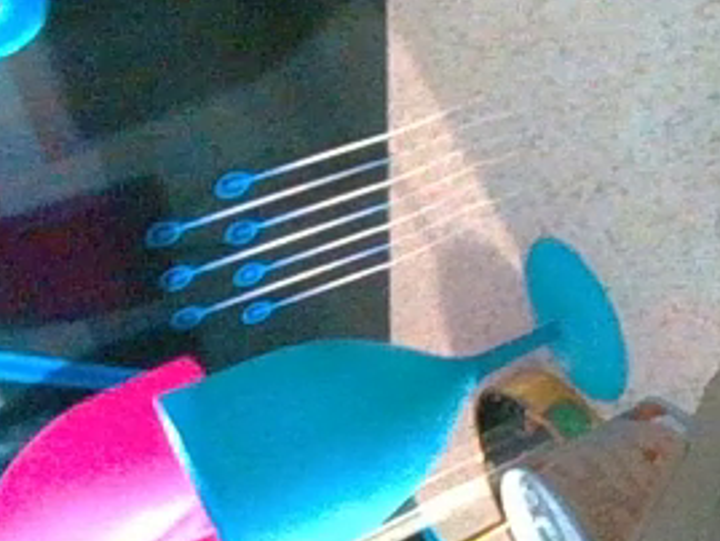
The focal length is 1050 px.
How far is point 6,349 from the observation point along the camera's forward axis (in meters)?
0.57

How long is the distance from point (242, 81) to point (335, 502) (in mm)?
213

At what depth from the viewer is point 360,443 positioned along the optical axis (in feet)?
1.26

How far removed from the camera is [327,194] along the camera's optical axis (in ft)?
1.92

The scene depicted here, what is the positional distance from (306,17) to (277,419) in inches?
7.79

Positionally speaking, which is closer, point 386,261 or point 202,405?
point 202,405

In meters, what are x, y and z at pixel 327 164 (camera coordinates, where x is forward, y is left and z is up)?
(0.568, 0.015, 0.054)

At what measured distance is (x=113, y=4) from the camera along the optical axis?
17.56 inches

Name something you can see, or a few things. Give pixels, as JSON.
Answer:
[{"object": "teal glass", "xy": [327, 440]}]

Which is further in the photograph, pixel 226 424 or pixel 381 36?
pixel 381 36

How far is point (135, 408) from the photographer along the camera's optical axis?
48.1 cm

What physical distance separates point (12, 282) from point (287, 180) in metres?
0.14

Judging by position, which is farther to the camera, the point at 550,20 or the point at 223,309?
the point at 223,309

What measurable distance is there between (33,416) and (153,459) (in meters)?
0.18

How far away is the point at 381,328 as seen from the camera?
2.310 feet

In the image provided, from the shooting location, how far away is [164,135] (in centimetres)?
50.7

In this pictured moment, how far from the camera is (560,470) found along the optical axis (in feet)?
1.22

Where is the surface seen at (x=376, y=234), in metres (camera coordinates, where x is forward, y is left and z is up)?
(0.628, -0.011, 0.020)
